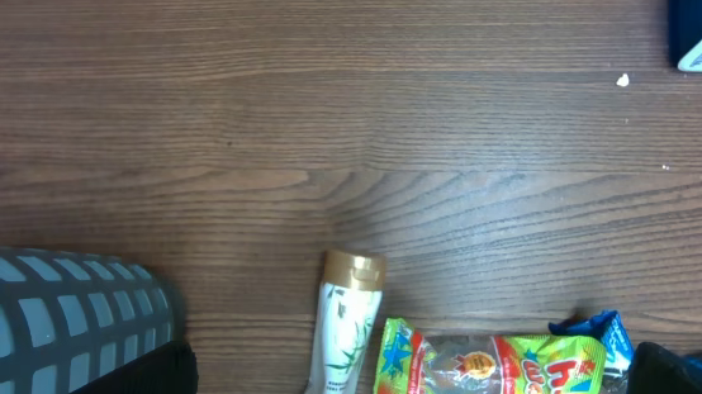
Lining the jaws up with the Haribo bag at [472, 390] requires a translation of 5cm to the right and 18cm down.
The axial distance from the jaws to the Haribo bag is 15cm.
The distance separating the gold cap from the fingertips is 21cm.
